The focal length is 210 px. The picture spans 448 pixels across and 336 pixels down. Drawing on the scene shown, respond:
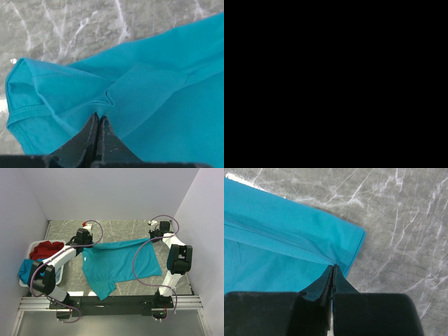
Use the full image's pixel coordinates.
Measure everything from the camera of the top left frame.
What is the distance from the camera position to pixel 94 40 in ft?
0.90

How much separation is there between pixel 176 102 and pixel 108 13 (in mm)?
148

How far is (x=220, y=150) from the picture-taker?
0.935 feet

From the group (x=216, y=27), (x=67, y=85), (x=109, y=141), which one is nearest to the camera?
(x=109, y=141)

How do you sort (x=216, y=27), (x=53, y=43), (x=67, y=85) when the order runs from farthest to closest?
(x=216, y=27) > (x=53, y=43) > (x=67, y=85)

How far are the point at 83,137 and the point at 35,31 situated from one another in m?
0.21

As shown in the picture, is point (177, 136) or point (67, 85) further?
point (177, 136)

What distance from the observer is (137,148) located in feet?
0.88

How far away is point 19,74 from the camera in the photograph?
0.25 m

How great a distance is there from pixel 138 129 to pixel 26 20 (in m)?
0.20

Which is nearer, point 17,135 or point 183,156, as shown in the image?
point 17,135

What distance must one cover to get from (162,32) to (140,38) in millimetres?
32

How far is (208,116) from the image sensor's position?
0.29 meters

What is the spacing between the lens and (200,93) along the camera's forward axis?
0.29 meters

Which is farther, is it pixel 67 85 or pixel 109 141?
pixel 67 85

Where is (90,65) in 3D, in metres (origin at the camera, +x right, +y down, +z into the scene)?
(-0.027, -0.023, 0.265)

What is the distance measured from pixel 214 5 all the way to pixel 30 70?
0.26 m

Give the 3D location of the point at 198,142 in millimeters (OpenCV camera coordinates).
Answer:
(116, 79, 281)

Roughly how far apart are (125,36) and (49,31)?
0.320 ft

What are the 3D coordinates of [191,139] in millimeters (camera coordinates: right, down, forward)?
(106, 75, 280)

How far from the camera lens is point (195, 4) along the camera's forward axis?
301mm

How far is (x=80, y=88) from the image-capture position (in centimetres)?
23.3

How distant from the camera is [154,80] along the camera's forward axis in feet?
0.84
